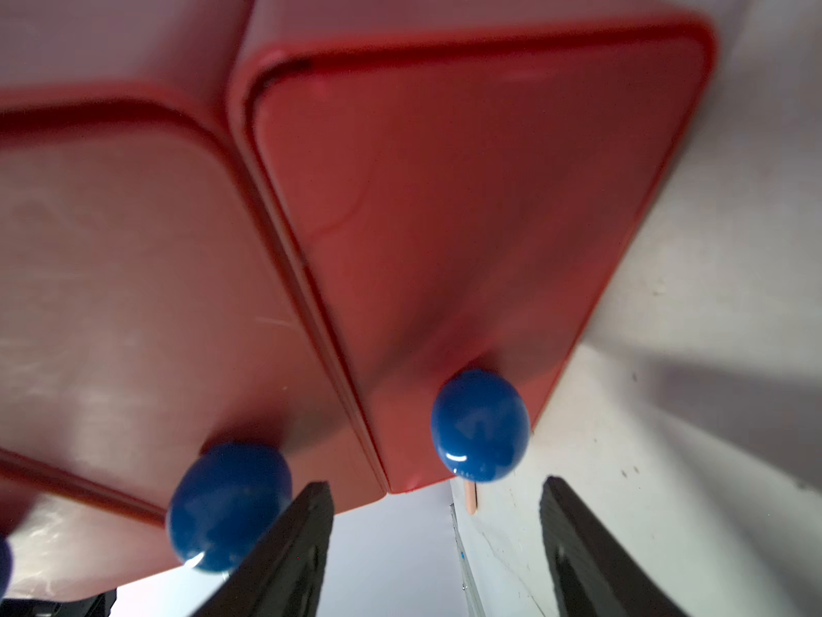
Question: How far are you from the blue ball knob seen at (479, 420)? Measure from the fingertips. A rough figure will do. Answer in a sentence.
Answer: From the fingertips, the distance to the blue ball knob seen at (479, 420) comes to 24 millimetres.

